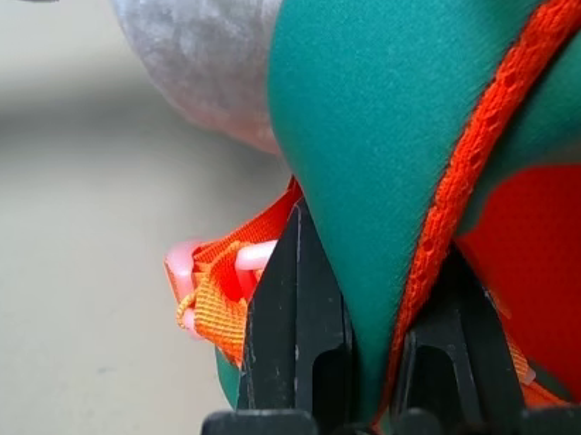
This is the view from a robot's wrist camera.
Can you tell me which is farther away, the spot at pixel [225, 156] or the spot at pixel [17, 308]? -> The spot at pixel [225, 156].
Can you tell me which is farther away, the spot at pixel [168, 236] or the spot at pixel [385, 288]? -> The spot at pixel [168, 236].
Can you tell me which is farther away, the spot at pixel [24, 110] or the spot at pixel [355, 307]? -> The spot at pixel [24, 110].
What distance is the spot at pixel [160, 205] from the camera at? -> 31.6 centimetres.
